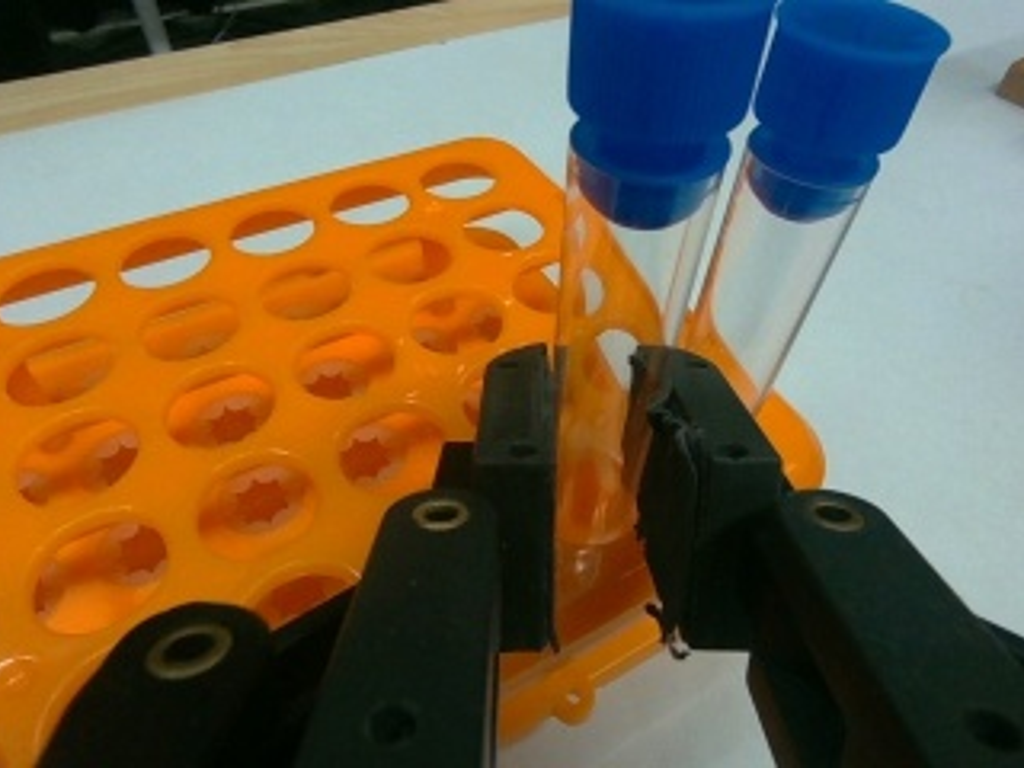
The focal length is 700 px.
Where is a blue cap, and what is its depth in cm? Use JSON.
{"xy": [664, 56], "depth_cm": 4.4}
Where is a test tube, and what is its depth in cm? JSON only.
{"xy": [852, 56], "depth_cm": 6.4}
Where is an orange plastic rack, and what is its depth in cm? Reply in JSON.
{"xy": [161, 395], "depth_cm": 12.1}
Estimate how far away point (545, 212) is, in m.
0.161
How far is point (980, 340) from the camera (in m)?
0.207
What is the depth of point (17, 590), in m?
0.097
